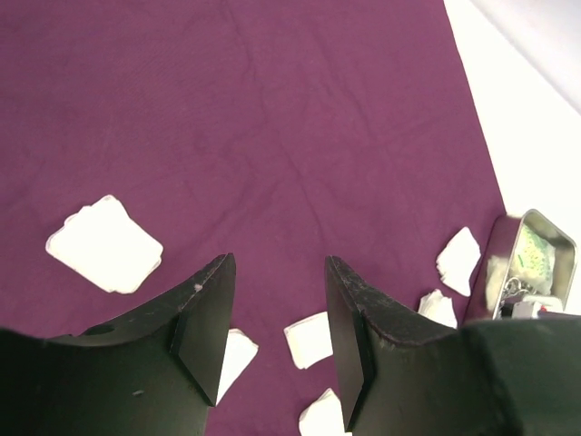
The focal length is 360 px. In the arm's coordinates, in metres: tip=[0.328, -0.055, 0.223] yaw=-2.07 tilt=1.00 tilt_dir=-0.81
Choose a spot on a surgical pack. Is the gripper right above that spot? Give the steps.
Surgical pack: at (106, 245)
Where the gripper would land: (193, 248)
Error right in the image ~ -0.073 m
Error up in the image ~ 0.004 m
Image right, in the arm's axes = (cos(yaw), sin(yaw)) = (cos(-2.07), sin(-2.07)) = (-0.479, -0.878)
Image up, in the arm's axes = (-sin(yaw), cos(yaw)) = (0.878, -0.479)
Move = error right * image right + error up * image up = -0.073 * (-0.479, -0.878) + 0.004 * (0.878, -0.479) = (0.038, 0.062) m
New position = tip + move = (0.328, -0.055) + (0.038, 0.062) = (0.366, 0.007) m
Length of the move = sqrt(0.038**2 + 0.062**2) = 0.073 m
Lined up (within 0.02 m)? 0.073 >= 0.02, so no
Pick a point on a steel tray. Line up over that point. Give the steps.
Steel tray: at (502, 258)
Where the gripper would land: (193, 248)
Error right in the image ~ 0.412 m
Error up in the image ~ -0.021 m
Image right, in the arm's axes = (cos(yaw), sin(yaw)) = (cos(-2.07), sin(-2.07)) = (-0.479, -0.878)
Image up, in the arm's axes = (-sin(yaw), cos(yaw)) = (0.878, -0.479)
Move = error right * image right + error up * image up = 0.412 * (-0.479, -0.878) + (-0.021) * (0.878, -0.479) = (-0.216, -0.352) m
New position = tip + move = (0.328, -0.055) + (-0.216, -0.352) = (0.112, -0.407) m
Length of the move = sqrt((-0.216)**2 + (-0.352)**2) = 0.413 m
Lined up to begin with (within 0.02 m)? 0.413 >= 0.02, so no
